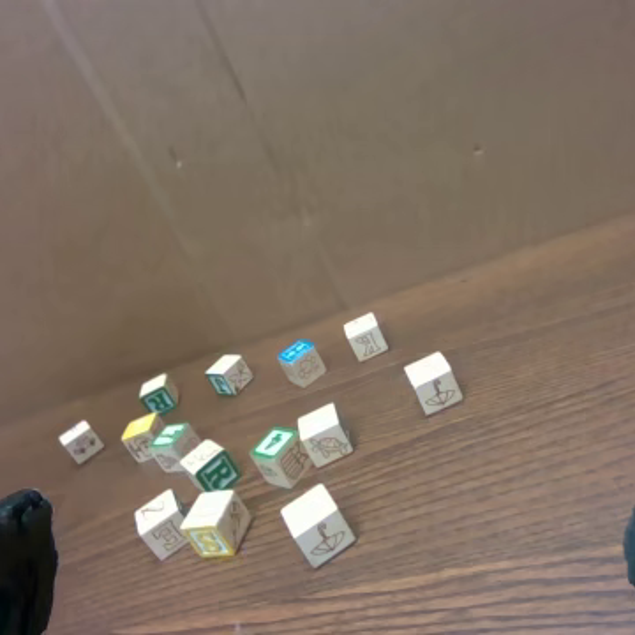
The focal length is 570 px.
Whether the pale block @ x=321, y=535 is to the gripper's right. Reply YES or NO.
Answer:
NO
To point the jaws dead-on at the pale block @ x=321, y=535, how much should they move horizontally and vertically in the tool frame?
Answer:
Move the gripper 0.8 in left and 7.2 in down.
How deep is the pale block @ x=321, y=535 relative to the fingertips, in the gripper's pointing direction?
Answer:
Around 7.0 in forward.
